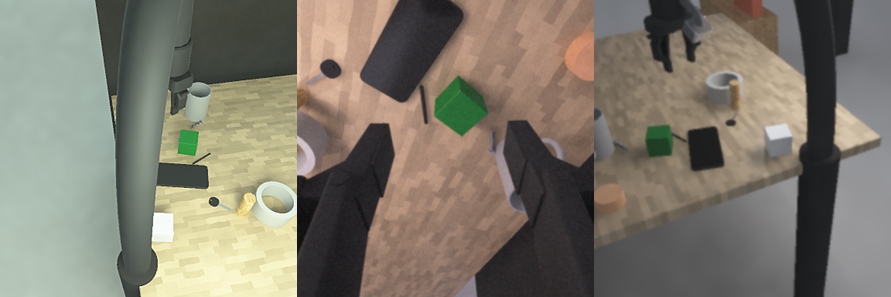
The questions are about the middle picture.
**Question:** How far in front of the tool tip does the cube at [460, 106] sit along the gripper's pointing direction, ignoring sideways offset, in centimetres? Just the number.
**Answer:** 18.5

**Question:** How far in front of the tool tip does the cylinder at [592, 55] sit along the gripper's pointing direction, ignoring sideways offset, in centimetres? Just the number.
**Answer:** 21.0

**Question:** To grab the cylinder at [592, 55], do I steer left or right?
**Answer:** right

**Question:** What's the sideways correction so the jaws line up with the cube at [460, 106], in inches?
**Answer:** right by 0.7

